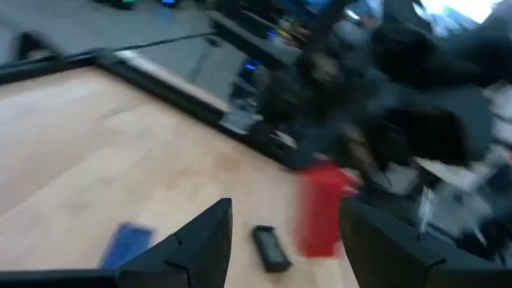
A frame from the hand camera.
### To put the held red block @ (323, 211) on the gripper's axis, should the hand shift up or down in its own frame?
down

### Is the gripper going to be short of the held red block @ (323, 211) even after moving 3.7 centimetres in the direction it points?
yes

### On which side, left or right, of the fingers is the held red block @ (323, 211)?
right

